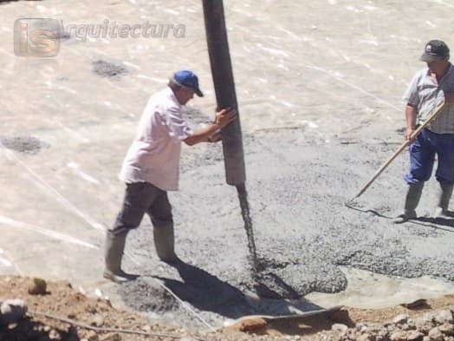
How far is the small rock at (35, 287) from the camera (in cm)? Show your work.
Edge pixels: (27, 288), (47, 288)
Actual span ≈ 13.8 cm
Span in the image = 47 - 27 = 20 px
Focal length ≈ 1720 px
Depth = focal length · actual span / span in the image = 1720 · 13.8 / 20 = 1186.8 cm
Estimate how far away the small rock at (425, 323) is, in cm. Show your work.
Edge pixels: (415, 324), (435, 324)
Actual span ≈ 14.0 cm
Span in the image = 435 - 415 = 20 px
Depth = focal length · actual span / span in the image = 1720 · 14.0 / 20 = 1204.0 cm
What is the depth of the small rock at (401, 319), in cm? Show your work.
Edge pixels: (391, 320), (408, 318)
Actual span ≈ 12.2 cm
Span in the image = √((408 - 391)² + (320 - 318)²) = 17 px
Depth = focal length · actual span / span in the image = 1720 · 12.2 / 17 = 1234.4 cm
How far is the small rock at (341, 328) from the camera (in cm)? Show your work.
Edge pixels: (331, 326), (348, 329)
Actual span ≈ 11.9 cm
Span in the image = √((348 - 331)² + (329 - 326)²) = 17 px
Depth = focal length · actual span / span in the image = 1720 · 11.9 / 17 = 1204.0 cm
